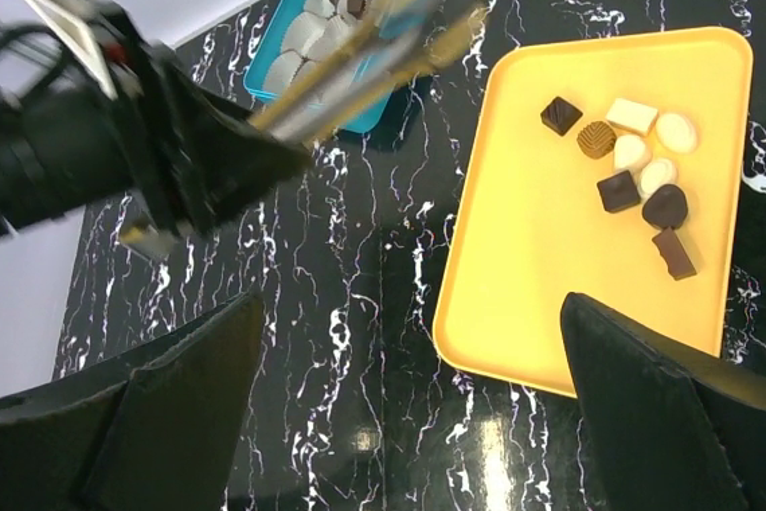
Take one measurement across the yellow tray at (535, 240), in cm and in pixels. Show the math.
Physical span ≈ 22.0 cm
Edge pixels: (464, 190), (734, 222)
Apparent span = √((734 − 464)² + (222 − 190)²) = 272 px
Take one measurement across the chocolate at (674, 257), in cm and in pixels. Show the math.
Physical span ≈ 3.6 cm
Edge pixels: (662, 232), (685, 278)
Apparent span = √((685 − 662)² + (278 − 232)²) = 51 px
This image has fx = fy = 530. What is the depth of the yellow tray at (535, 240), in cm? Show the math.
Distance from the camera = focal length × physical span / apparent span = 530 × 22.0 / 272 = 42.9 cm
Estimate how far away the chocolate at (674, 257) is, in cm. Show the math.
Distance from the camera = focal length × physical span / apparent span = 530 × 3.6 / 51 = 37.4 cm
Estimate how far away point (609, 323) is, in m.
0.114
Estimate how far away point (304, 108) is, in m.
0.318
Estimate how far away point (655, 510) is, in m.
0.091
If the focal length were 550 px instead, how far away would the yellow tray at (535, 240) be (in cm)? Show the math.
Distance from the camera = focal length × physical span / apparent span = 550 × 22.0 / 272 = 44.5 cm
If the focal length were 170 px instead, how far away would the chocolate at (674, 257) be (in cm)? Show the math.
Distance from the camera = focal length × physical span / apparent span = 170 × 3.6 / 51 = 12.0 cm
